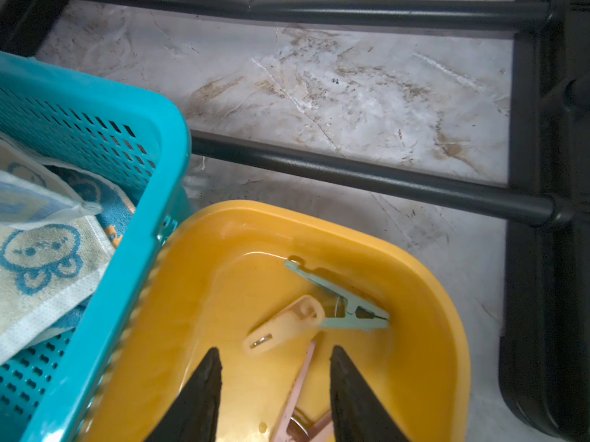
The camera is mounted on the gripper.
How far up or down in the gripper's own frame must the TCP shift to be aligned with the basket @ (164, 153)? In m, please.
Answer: It's 0.06 m up.
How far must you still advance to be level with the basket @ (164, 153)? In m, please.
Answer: Estimated 0.05 m.
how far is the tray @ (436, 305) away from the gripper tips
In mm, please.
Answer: 85 mm in a straight line.
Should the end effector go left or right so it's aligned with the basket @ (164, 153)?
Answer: For the basket @ (164, 153), it's left.
